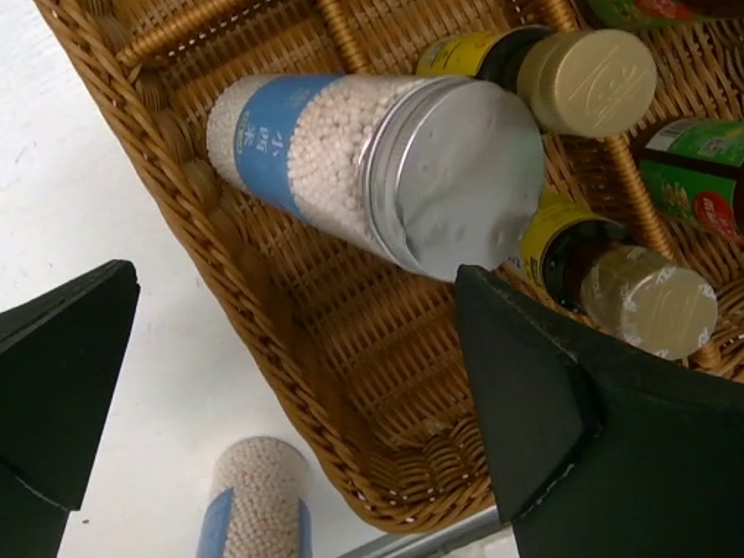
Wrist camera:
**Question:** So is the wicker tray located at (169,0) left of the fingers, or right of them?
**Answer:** left

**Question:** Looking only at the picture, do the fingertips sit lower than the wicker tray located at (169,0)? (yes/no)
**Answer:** Yes

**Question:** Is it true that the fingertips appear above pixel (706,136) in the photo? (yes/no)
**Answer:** No

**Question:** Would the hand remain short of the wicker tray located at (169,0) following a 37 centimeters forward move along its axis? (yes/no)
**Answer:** No

